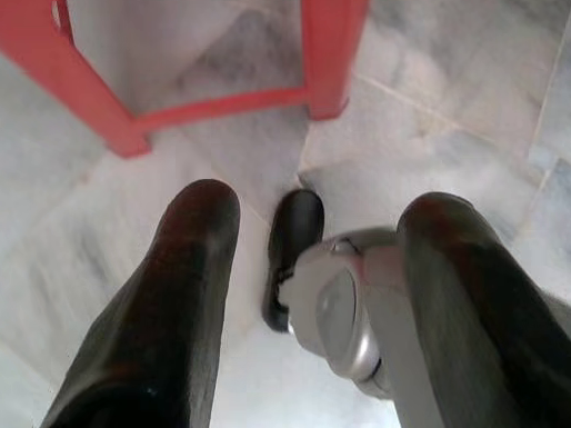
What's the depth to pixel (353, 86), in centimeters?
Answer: 64.7 centimeters.
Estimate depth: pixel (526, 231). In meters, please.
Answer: 0.662 meters.
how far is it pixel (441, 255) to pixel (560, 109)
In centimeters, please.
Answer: 71.2 centimeters.
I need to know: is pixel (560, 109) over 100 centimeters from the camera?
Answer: No.
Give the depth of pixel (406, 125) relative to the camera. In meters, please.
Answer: 0.651 meters.
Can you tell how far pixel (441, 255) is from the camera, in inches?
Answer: 3.2 inches.
